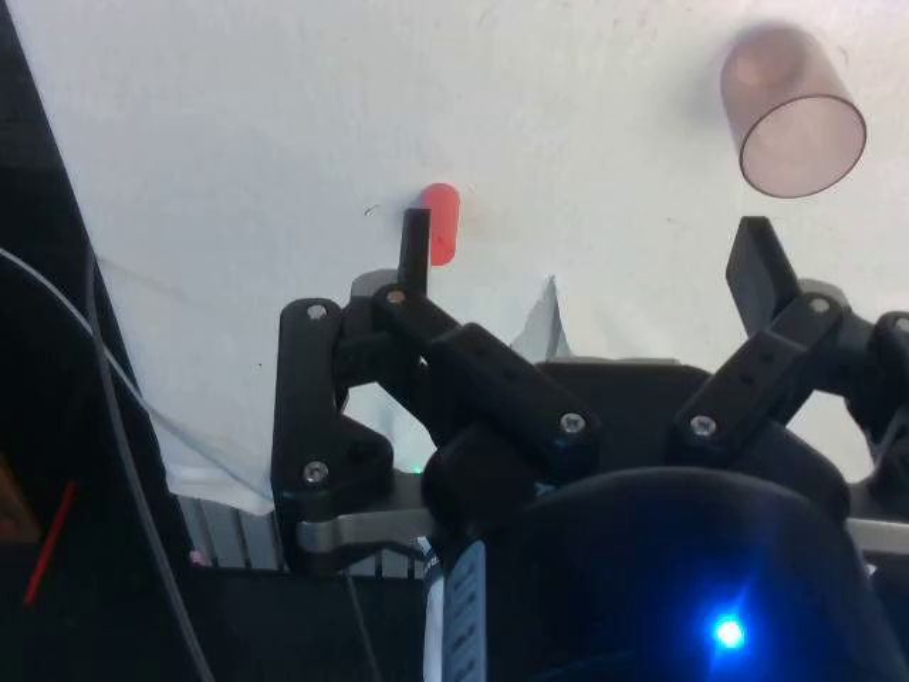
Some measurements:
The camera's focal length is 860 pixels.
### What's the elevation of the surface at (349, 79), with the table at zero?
0.0 cm

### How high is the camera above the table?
51.6 cm

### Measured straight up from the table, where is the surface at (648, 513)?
45.3 cm

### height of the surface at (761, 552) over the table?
45.8 cm

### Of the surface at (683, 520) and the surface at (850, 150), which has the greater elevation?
the surface at (683, 520)

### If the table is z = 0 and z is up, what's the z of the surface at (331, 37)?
0.0 cm

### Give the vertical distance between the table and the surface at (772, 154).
7.9 cm

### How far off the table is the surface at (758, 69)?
1.5 cm

